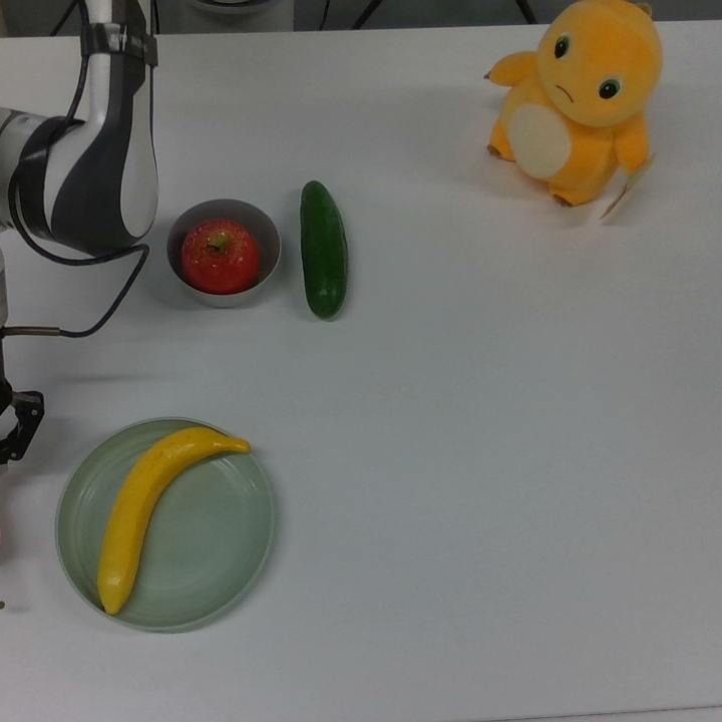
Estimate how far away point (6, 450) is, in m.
0.792
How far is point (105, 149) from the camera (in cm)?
67.7
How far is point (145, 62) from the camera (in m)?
0.697
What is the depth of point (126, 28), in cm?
67.1
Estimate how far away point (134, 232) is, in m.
0.712
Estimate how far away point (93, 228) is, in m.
0.687
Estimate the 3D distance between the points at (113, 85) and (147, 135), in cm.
5.0
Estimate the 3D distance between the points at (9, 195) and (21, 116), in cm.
6.7
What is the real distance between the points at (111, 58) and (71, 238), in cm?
14.0
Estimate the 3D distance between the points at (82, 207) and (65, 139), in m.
0.056
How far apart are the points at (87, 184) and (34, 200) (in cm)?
4.9
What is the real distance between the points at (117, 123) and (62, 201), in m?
0.072
